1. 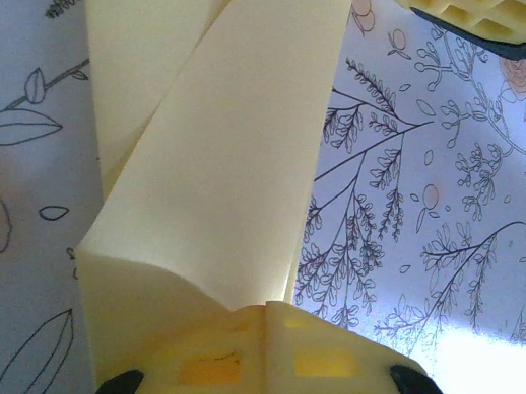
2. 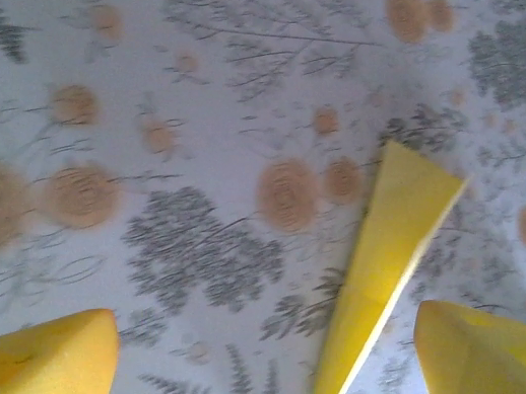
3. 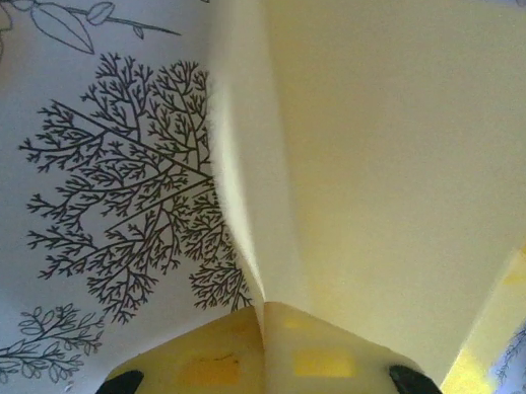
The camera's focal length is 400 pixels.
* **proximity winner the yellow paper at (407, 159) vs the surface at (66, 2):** surface at (66, 2)
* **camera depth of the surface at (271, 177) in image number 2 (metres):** 0.218
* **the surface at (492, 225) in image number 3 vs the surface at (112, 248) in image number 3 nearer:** surface at (112, 248) in image number 3
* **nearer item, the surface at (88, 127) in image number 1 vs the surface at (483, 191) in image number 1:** surface at (88, 127) in image number 1
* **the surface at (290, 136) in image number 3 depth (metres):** 0.108
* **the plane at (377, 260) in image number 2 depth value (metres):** 0.240
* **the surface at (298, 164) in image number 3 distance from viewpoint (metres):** 0.112
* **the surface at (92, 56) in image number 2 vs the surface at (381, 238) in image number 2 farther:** surface at (381, 238) in image number 2
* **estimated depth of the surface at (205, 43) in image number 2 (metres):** 0.201
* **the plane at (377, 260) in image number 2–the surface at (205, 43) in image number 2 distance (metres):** 0.158
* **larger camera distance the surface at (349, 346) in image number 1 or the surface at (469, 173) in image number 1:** surface at (469, 173) in image number 1
